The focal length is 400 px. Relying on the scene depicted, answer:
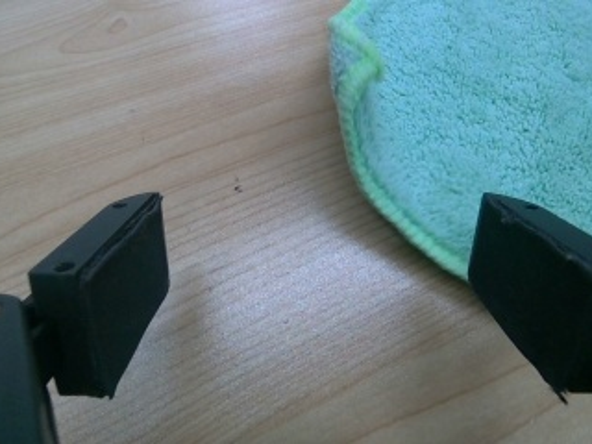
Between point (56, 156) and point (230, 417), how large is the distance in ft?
0.336

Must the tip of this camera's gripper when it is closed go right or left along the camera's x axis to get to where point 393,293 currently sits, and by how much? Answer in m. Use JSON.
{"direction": "right", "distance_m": 0.024}

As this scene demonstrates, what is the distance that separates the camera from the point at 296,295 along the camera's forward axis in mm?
117

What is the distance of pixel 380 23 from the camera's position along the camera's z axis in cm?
15.4

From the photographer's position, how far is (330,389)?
107 mm

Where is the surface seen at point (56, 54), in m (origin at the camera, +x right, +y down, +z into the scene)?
(-0.093, -0.065, 0.154)

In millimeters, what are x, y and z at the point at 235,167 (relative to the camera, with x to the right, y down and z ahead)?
(-20, -18, 135)

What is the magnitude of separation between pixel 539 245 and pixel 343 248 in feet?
0.186

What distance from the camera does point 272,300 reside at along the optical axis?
0.382 feet

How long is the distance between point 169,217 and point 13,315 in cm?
6.6

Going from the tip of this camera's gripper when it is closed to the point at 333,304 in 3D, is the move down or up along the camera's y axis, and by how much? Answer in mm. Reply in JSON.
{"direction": "down", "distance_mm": 28}

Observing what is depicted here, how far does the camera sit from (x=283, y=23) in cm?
16.3

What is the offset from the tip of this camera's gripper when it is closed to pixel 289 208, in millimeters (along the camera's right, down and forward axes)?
(-6, 0, 21)

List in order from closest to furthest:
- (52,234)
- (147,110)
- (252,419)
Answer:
1. (252,419)
2. (52,234)
3. (147,110)

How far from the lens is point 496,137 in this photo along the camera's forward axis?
0.422 feet

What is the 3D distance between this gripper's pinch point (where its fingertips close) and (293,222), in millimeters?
20

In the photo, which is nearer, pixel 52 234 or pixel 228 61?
pixel 52 234

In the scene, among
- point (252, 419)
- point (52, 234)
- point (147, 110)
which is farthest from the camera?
point (147, 110)

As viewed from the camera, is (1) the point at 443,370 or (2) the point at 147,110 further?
(2) the point at 147,110

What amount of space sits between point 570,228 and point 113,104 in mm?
144

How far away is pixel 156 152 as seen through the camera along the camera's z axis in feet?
0.448

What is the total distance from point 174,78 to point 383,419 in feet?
0.439

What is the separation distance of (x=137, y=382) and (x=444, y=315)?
87 millimetres

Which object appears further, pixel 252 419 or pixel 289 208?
pixel 289 208

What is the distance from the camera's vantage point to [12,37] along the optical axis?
0.517 feet

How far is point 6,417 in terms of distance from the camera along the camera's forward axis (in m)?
0.047

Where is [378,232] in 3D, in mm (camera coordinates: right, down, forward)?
(26, 3, 125)
